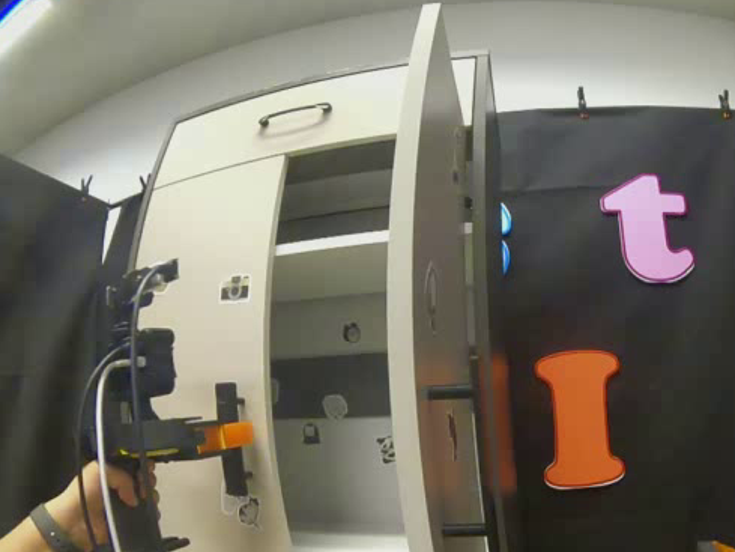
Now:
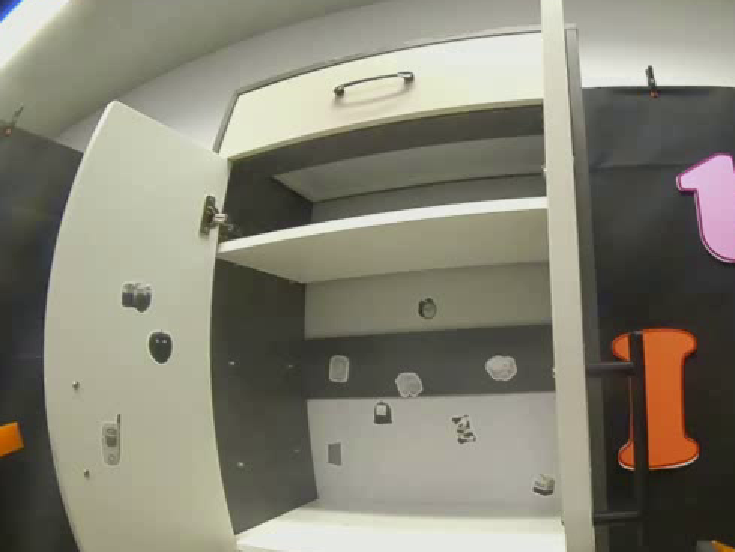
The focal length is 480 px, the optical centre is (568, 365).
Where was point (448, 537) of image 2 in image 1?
out of view
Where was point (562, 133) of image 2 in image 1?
[411, 172]
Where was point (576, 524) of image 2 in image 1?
[421, 545]
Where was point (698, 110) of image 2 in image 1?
[626, 130]
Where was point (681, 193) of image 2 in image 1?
[605, 214]
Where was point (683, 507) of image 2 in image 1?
[611, 525]
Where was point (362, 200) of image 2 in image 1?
[291, 227]
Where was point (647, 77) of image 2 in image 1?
[577, 98]
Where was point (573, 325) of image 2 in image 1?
[409, 354]
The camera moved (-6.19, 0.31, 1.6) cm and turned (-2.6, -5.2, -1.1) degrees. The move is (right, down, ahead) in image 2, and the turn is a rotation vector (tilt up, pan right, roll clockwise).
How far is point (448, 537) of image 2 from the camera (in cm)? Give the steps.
Match in image 1: out of view, so can't triangulate
Depth ≈ 56.1 cm
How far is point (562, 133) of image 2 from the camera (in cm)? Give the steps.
Match in image 1: (411, 172)
Lens distortion: too large to triangulate
Depth ≈ 23.0 cm
